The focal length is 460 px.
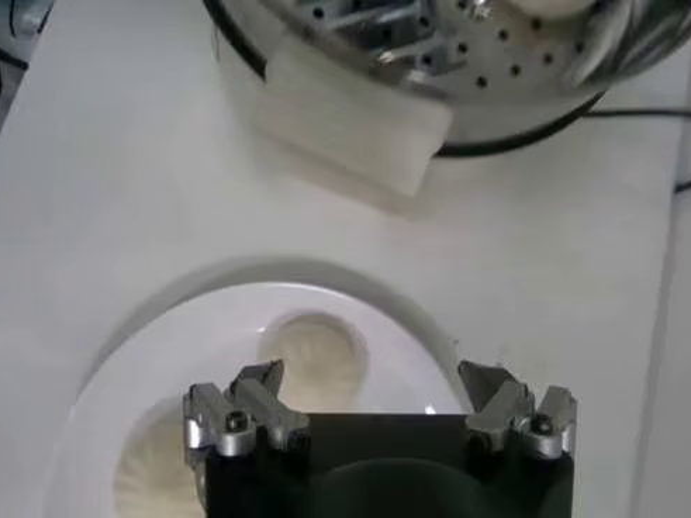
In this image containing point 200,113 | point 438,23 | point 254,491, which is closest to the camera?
point 254,491

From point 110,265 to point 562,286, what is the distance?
39.1cm

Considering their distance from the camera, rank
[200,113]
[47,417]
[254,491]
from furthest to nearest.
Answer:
1. [200,113]
2. [47,417]
3. [254,491]

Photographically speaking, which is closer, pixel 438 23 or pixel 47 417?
pixel 438 23

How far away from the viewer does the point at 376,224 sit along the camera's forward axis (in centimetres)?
40.3

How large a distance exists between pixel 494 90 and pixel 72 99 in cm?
33.2

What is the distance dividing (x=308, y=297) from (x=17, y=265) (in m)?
0.225

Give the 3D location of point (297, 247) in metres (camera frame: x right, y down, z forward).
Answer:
(-0.040, -0.010, 0.390)

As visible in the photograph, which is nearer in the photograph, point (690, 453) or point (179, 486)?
point (179, 486)

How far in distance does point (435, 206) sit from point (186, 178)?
21.6 cm

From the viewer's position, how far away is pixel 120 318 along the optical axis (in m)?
0.361

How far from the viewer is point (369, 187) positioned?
1.333ft

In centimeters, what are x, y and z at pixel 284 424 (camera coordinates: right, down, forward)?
(-2.0, 5.5, 15.2)

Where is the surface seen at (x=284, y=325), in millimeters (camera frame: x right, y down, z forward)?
(-48, 53, 366)

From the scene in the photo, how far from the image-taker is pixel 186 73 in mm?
396

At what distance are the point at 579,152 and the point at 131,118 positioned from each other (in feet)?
1.345

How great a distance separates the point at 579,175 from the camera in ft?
1.445

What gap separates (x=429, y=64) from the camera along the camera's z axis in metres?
0.271

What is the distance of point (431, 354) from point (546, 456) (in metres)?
0.251

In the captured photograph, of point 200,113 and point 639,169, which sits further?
point 639,169

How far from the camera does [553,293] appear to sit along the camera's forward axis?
0.420 m

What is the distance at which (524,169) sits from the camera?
43.2cm

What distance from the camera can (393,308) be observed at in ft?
1.298
